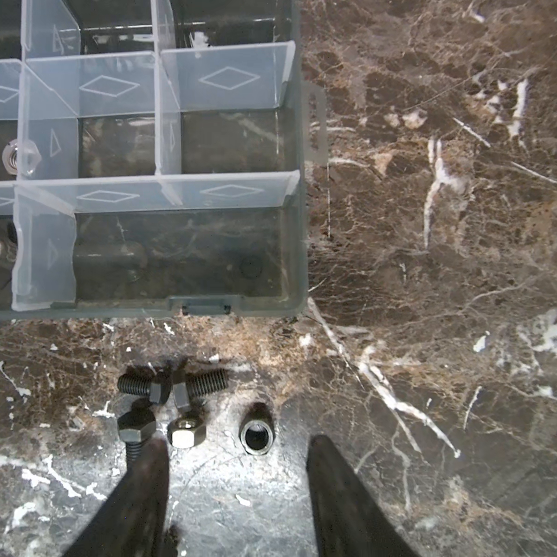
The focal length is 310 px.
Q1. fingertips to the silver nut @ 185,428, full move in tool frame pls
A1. Left 3.3 cm, down 7.1 cm, forward 6.7 cm

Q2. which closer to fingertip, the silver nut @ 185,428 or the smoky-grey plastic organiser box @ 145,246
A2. The silver nut

